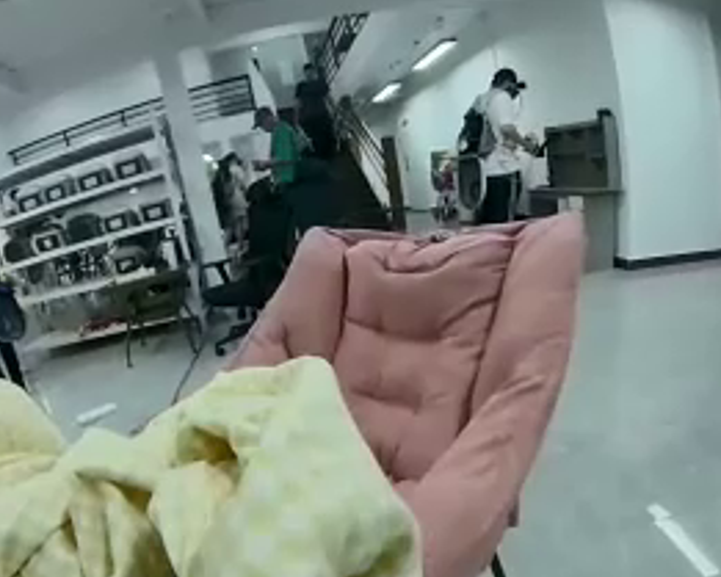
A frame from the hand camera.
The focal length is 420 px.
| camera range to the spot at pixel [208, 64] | 15.1ft. |
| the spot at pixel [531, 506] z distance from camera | 3.8ft. |
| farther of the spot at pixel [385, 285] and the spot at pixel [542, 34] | The spot at pixel [542, 34]. |
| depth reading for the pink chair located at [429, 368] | 2.7ft. |
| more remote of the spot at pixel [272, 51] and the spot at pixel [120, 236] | The spot at pixel [272, 51]. |
